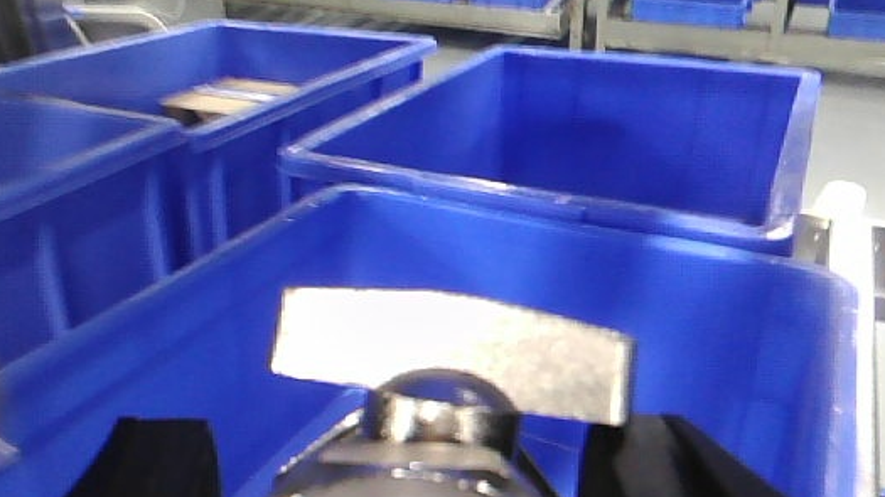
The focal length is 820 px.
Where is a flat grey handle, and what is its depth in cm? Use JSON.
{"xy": [457, 352], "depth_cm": 10.2}
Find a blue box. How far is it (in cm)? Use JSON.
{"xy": [734, 378], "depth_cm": 49.1}
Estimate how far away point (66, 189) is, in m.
0.545
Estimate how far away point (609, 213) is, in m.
0.500
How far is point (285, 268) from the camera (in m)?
0.506
